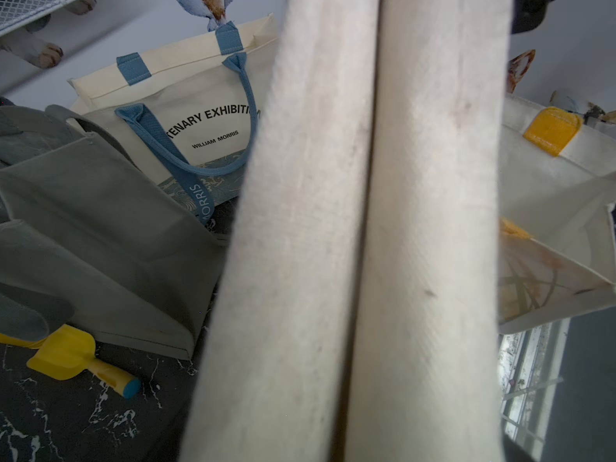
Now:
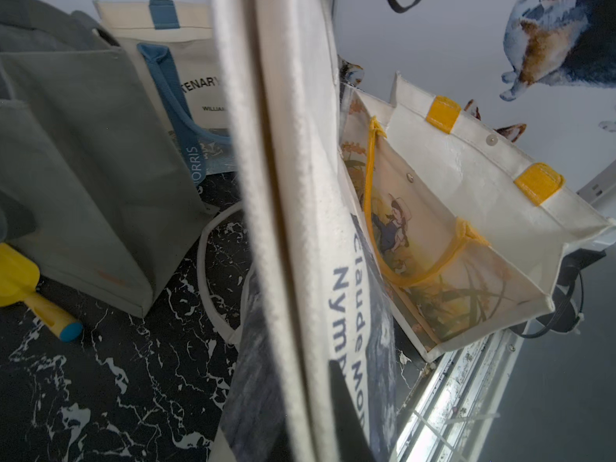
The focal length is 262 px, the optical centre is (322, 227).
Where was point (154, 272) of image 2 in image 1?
[189, 315]
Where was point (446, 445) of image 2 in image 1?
[509, 422]
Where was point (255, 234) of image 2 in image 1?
moved
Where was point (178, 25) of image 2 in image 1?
[149, 74]
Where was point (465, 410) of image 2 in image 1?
[523, 382]
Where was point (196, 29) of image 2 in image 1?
[167, 72]
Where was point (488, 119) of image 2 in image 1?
hidden
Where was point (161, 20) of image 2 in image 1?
[132, 75]
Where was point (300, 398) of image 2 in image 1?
moved
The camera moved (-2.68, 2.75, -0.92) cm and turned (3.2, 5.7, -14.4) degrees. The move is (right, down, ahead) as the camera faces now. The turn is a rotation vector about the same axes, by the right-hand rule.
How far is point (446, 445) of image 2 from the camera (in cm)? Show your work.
Same point in image 1: (509, 422)
Lens distortion: small, but non-square pixels can throw off triangulation
Depth: about 34.2 cm
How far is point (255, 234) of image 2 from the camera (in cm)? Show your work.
Same point in image 1: it moved, so can't triangulate
Depth: about 6.9 cm
